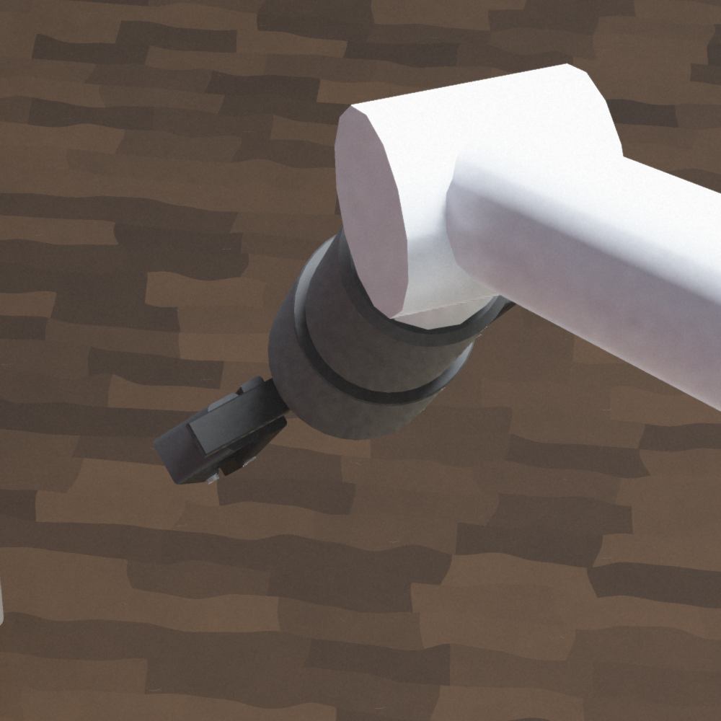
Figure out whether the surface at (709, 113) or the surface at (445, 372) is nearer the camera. The surface at (445, 372) sits closer.
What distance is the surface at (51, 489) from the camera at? About 2.31m.
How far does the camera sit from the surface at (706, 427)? It's roughly 2.40m from the lens.
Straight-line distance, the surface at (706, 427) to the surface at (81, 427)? I get 0.57m.
